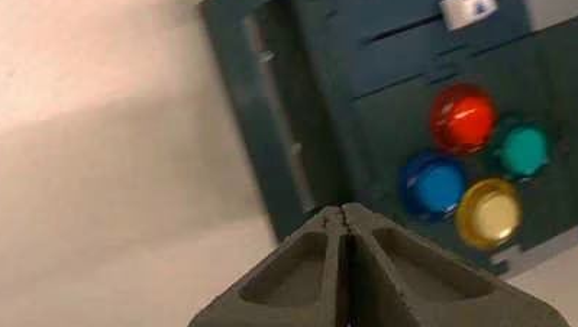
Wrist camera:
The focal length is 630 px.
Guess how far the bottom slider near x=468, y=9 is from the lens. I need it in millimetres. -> 261 mm.
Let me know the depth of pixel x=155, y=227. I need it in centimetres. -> 33.5 cm.
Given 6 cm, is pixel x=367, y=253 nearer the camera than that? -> No.
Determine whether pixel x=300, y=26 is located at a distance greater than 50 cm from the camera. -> No.
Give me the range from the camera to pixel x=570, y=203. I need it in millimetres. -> 307 mm.
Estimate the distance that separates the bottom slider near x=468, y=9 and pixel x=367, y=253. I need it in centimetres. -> 18.2 cm.
